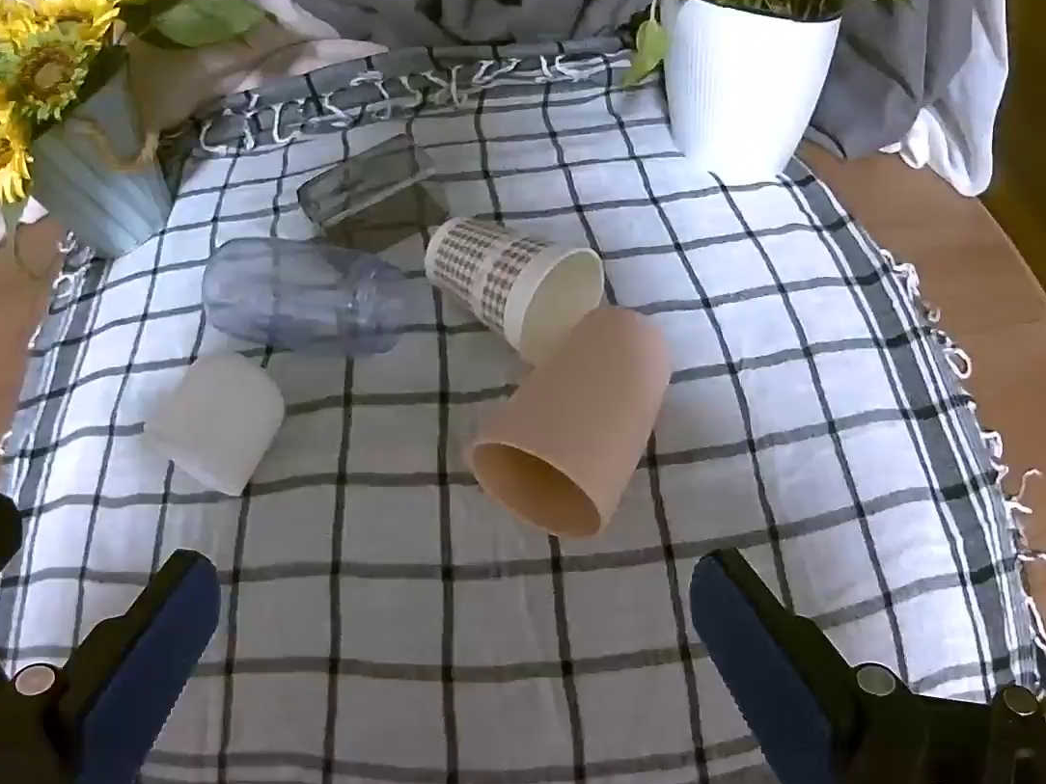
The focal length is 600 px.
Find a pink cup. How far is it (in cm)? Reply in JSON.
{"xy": [560, 452], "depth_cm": 24.5}
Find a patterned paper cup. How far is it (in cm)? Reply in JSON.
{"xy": [528, 286], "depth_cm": 30.6}
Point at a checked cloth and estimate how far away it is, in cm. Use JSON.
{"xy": [426, 683], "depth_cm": 26.5}
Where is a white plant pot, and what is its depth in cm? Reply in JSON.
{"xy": [742, 73], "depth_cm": 33.7}
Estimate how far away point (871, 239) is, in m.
0.358
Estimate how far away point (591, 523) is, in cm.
27.6
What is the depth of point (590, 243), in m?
0.405
